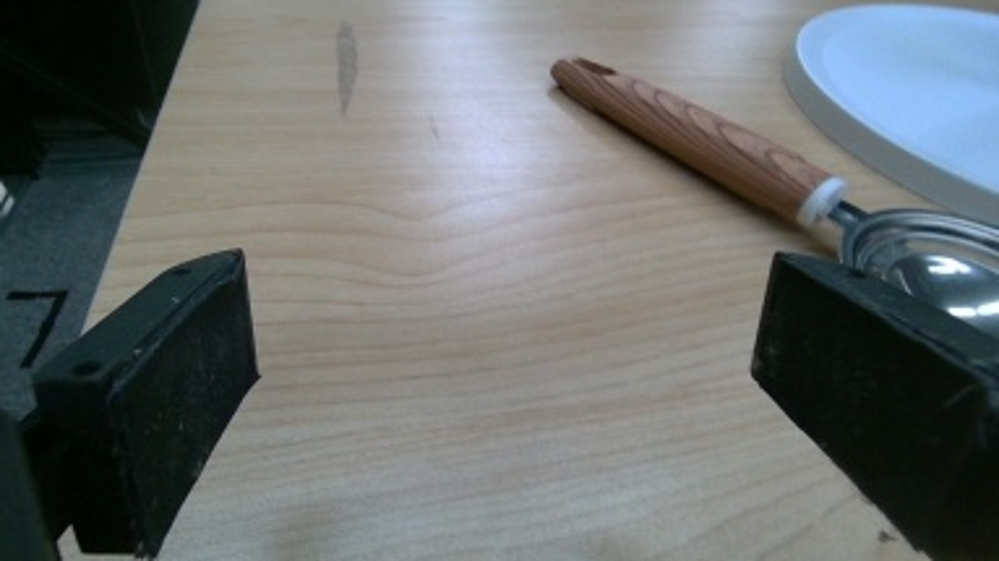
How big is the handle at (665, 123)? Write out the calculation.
Physical span: about 12.0 cm
Edges: (555, 68), (832, 207)
Span in the image = sqrt((832 - 555)^2 + (207 - 68)^2) = 310 px
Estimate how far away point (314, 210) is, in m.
0.184
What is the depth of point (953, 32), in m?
0.293
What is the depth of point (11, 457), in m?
0.054
